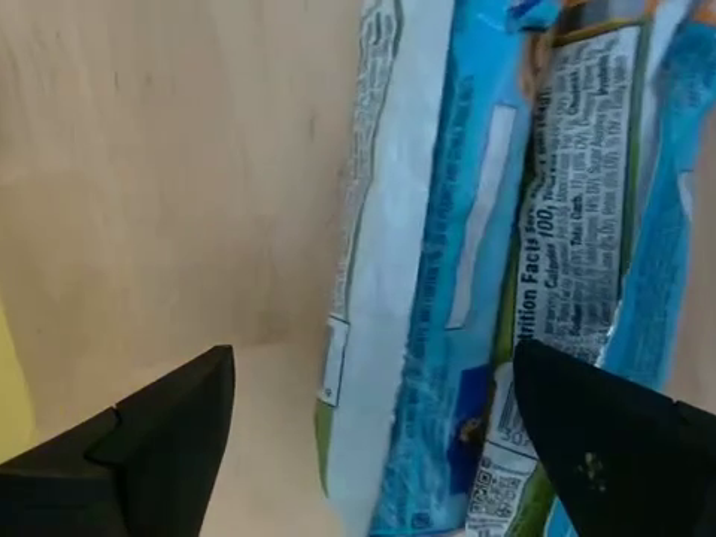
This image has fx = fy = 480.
[request] What's the range from the camera to the blue-and-white bar near x=433, y=284 in millimeters? Use a full sentence.
[reply] In camera coordinates, the blue-and-white bar near x=433, y=284 has a depth of 98mm.
[request] What's the range from the camera to the surface at x=291, y=194 in millimeters? Use a full sentence.
[reply] In camera coordinates, the surface at x=291, y=194 has a depth of 120mm.
[request] What's the range from the camera to the surface at x=700, y=284 in millimeters? Use a full sentence.
[reply] In camera coordinates, the surface at x=700, y=284 has a depth of 113mm.
[request] What's the range from the camera to the surface at x=208, y=123 in millimeters? Use a full sentence.
[reply] In camera coordinates, the surface at x=208, y=123 has a depth of 120mm.
[request] What's the range from the camera to the surface at x=99, y=38 in millimeters? Use a full sentence.
[reply] In camera coordinates, the surface at x=99, y=38 has a depth of 119mm.
[request] What's the range from the camera to the surface at x=440, y=51 in millimeters? Use a full sentence.
[reply] In camera coordinates, the surface at x=440, y=51 has a depth of 92mm.
[request] What's farther from the viewpoint: the surface at x=242, y=385 or the surface at x=428, y=249? Use a full sentence.
[reply] In this photo, of the surface at x=242, y=385 and the surface at x=428, y=249, the more distant one is the surface at x=242, y=385.
[request] What's the distance between the surface at x=700, y=284 and the blue-and-white bar near x=433, y=284 in millimeters? Use a full sentence.
[reply] The Euclidean distance from the surface at x=700, y=284 to the blue-and-white bar near x=433, y=284 measures 64mm.
